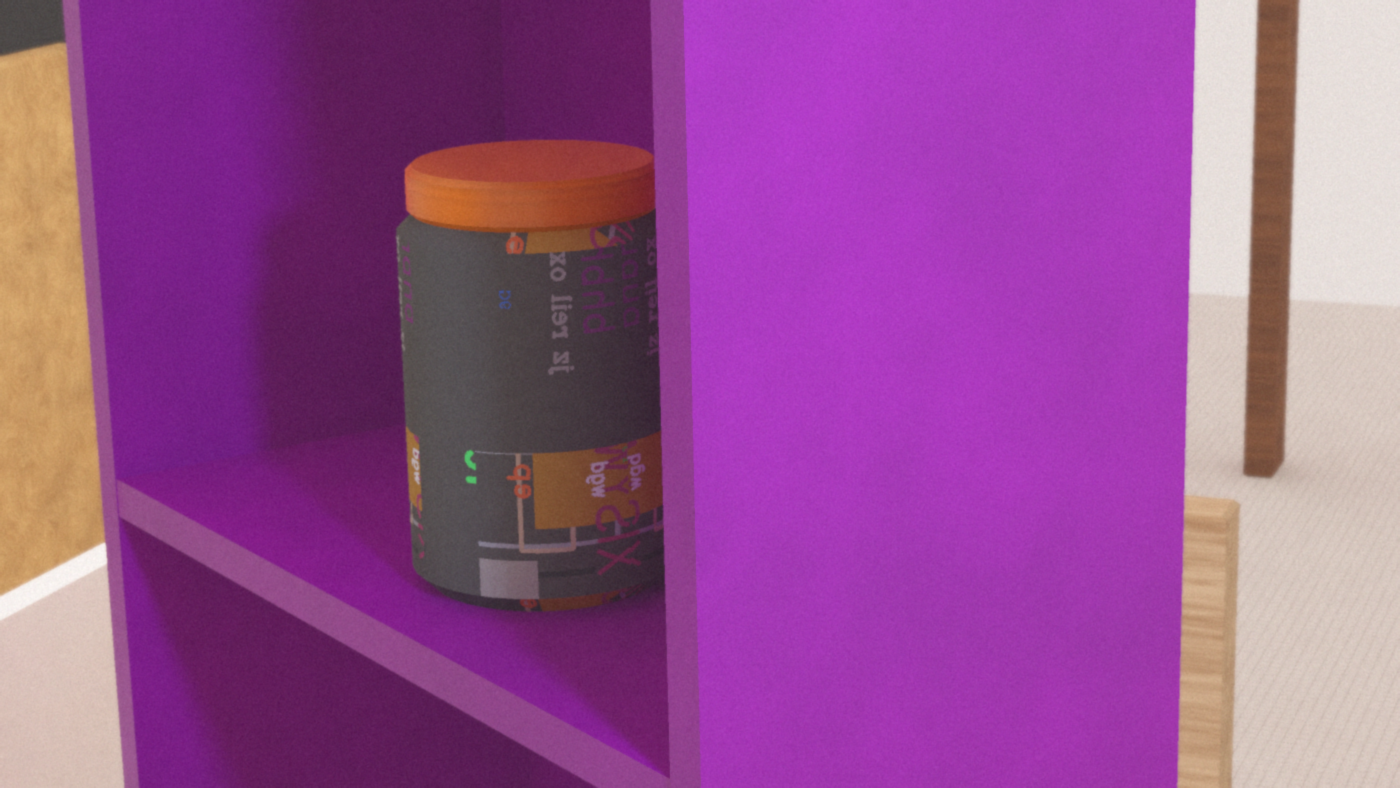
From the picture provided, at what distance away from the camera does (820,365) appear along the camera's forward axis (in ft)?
2.312

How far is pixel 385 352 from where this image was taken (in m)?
1.052

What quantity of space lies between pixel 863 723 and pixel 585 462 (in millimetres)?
141

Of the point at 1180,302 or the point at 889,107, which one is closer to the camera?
the point at 889,107

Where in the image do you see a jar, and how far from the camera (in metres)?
(533, 373), 0.826 metres

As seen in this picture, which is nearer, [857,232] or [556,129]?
[857,232]

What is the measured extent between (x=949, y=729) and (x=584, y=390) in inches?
6.11

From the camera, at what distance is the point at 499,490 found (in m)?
0.836

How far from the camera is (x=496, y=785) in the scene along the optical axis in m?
1.121

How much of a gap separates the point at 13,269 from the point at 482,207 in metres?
1.941

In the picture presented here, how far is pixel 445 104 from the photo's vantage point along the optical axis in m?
1.046

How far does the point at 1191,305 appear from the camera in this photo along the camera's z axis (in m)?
5.231

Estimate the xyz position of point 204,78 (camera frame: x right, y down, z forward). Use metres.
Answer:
(-0.174, -0.111, 0.988)

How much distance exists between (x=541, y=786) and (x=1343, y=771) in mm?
2101

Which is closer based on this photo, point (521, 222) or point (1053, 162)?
point (1053, 162)

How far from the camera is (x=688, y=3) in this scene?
66.0 centimetres

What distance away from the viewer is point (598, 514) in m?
0.841

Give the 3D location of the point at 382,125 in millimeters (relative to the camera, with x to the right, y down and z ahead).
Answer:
(-116, -98, 1032)
